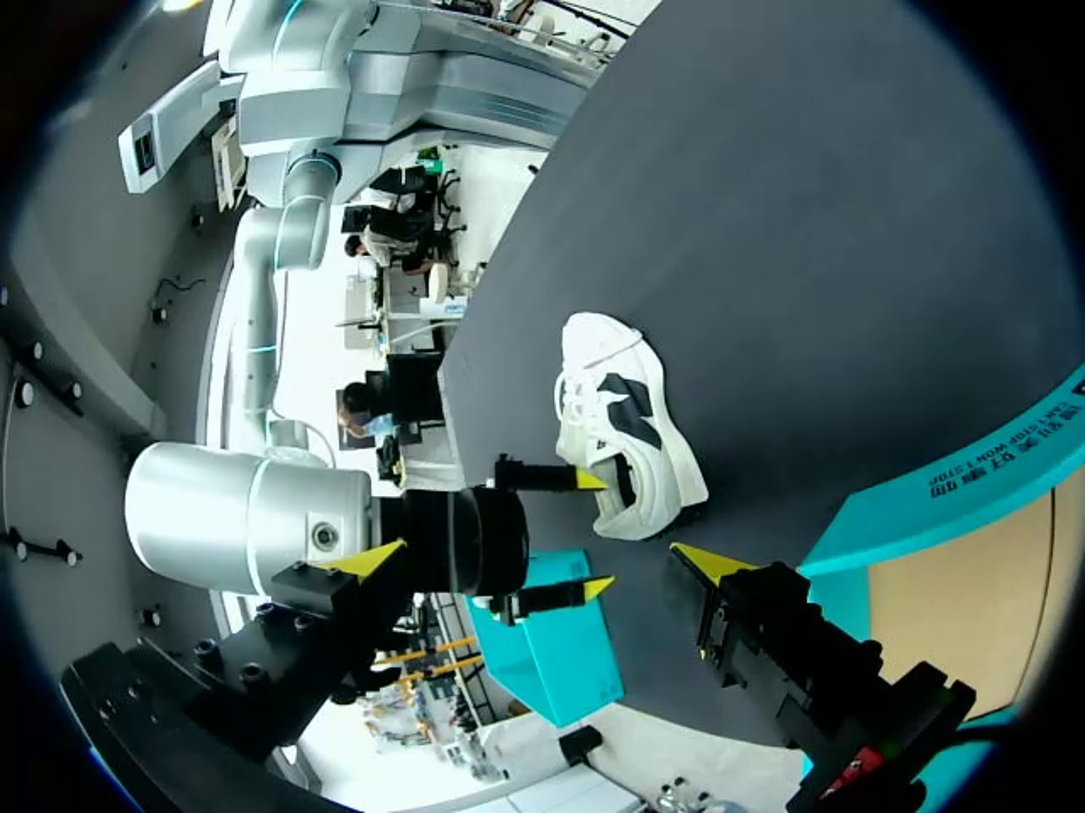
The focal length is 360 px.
[INFO] width across the shoe: 13.2 centimeters
[INFO] the shoe depth value: 34.9 centimeters
